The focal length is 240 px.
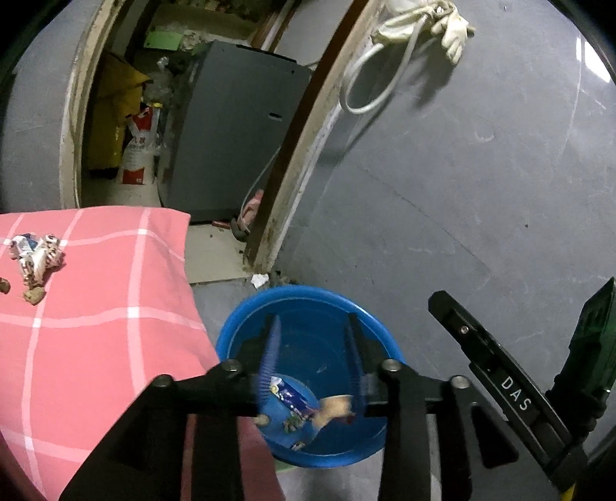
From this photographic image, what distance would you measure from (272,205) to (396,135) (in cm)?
49.0

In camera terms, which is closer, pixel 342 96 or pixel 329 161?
pixel 342 96

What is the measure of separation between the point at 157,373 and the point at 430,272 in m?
0.605

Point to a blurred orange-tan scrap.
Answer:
[335,410]

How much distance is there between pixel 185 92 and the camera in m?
0.695

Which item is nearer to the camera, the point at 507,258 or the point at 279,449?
the point at 279,449

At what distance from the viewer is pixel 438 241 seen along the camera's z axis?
1.754ft

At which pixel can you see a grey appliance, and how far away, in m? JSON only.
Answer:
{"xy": [230, 135], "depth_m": 0.851}

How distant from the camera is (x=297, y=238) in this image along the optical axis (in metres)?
0.936

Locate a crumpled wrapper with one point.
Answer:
(34, 253)

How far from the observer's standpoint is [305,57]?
2.915 feet

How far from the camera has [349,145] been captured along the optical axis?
2.380 feet

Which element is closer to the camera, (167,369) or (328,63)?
(167,369)

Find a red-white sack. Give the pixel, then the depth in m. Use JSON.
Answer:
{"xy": [141, 150], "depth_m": 1.016}

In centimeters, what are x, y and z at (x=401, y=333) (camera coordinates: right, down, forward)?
(26.8, 21.6, 63.1)

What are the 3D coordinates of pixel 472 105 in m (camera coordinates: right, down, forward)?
(0.415, -0.394, 0.395)

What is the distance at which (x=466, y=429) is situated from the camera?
0.044m

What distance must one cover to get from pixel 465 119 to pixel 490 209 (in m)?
0.240

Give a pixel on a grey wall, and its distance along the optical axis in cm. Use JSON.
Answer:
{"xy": [481, 173], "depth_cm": 42.5}

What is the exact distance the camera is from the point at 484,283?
446mm

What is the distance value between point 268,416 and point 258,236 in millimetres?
676

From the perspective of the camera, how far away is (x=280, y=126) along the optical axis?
0.963m

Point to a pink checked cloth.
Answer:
[96, 308]
